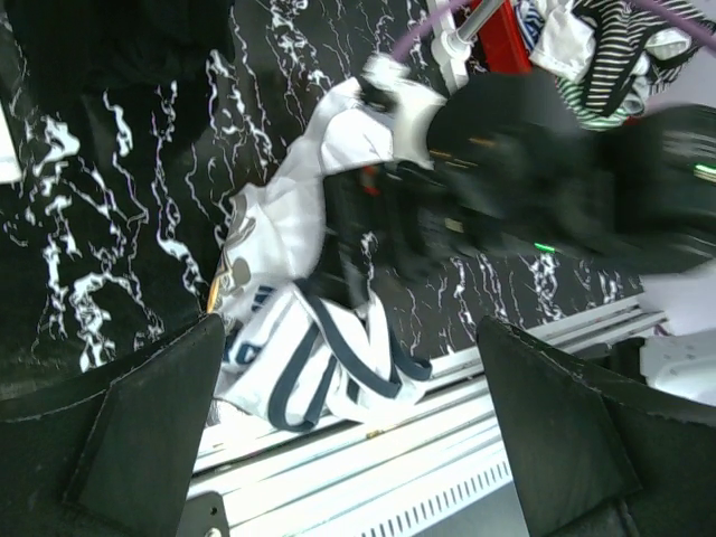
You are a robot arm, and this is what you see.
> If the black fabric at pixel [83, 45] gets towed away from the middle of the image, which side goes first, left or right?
Left
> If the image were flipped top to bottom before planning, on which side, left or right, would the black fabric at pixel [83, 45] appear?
Left
